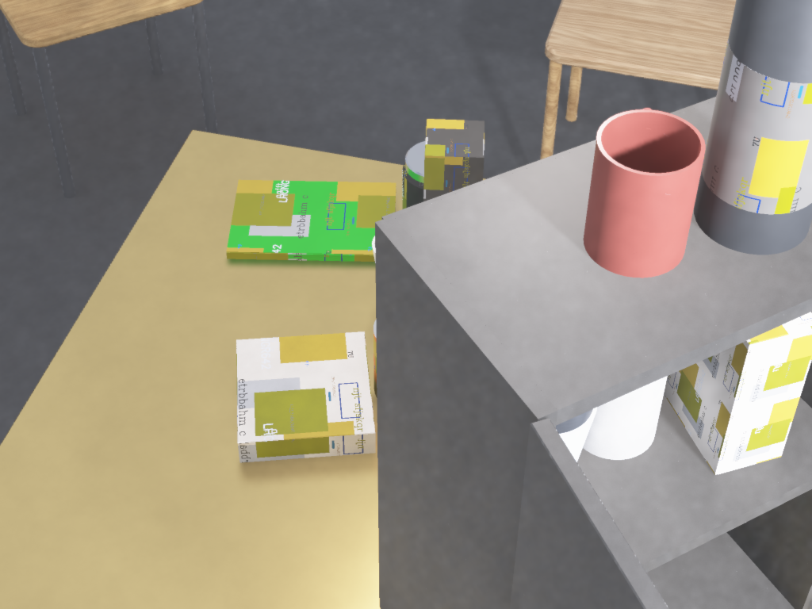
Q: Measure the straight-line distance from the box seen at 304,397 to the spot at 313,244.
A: Approximately 0.3 m.
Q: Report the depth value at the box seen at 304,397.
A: Approximately 1.6 m.
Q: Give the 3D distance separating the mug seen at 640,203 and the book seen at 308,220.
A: Approximately 0.9 m.
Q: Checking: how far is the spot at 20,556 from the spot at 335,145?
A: Approximately 2.1 m.
